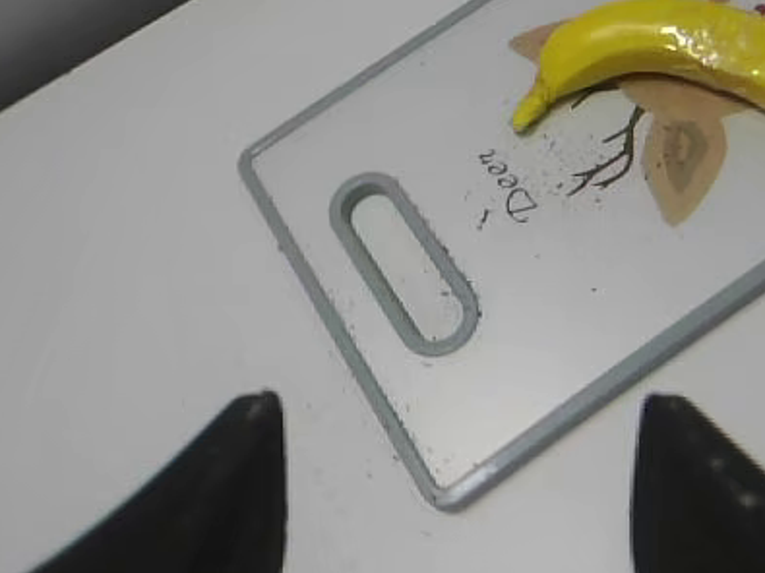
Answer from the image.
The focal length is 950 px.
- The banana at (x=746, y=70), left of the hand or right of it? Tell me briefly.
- Looks like right.
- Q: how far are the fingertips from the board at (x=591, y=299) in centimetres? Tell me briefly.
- Roughly 31 centimetres.
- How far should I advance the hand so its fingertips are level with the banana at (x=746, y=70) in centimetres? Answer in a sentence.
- I'd say 32 centimetres.
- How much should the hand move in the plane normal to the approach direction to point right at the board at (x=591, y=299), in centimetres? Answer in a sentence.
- Move 6 centimetres to the right and 11 centimetres down.
